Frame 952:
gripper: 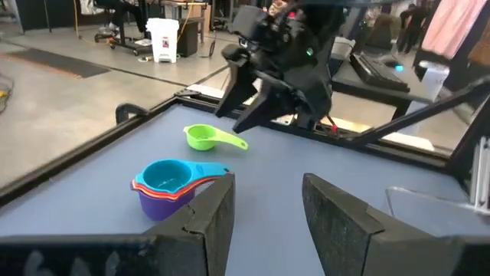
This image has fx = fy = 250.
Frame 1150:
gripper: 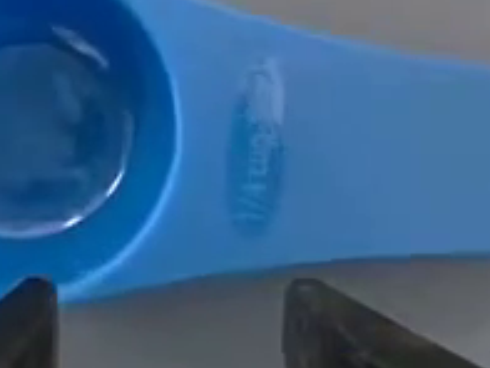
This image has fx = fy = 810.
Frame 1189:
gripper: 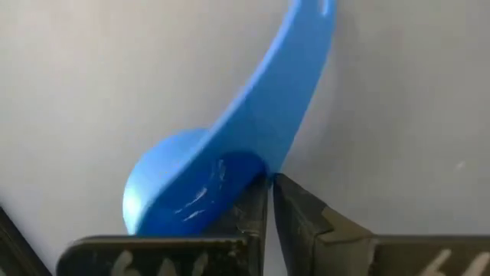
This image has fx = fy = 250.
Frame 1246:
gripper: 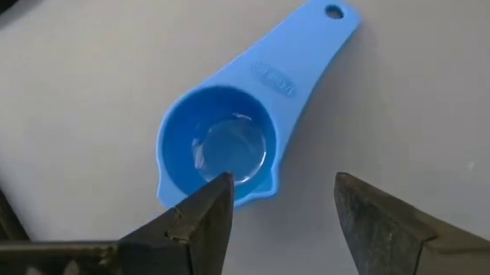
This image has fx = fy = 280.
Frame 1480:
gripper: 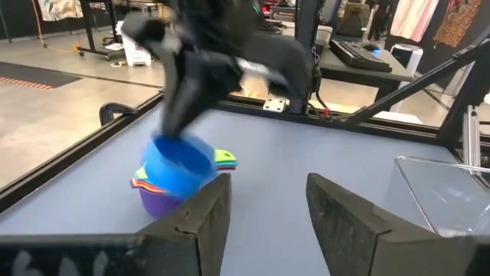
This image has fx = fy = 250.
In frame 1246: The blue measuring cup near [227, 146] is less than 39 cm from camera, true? yes
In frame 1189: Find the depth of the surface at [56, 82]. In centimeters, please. roughly 16.3 cm
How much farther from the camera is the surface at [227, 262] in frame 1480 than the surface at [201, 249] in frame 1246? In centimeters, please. 22.4 cm
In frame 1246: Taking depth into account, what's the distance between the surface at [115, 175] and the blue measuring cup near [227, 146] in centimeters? roughly 8.7 cm
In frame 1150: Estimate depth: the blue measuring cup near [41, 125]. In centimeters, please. roughly 14.4 cm
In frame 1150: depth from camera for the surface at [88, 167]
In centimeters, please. roughly 14.5 cm
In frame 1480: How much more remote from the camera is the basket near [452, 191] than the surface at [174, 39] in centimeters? roughly 18.1 cm
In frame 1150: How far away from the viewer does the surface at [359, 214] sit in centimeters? roughly 15.3 cm
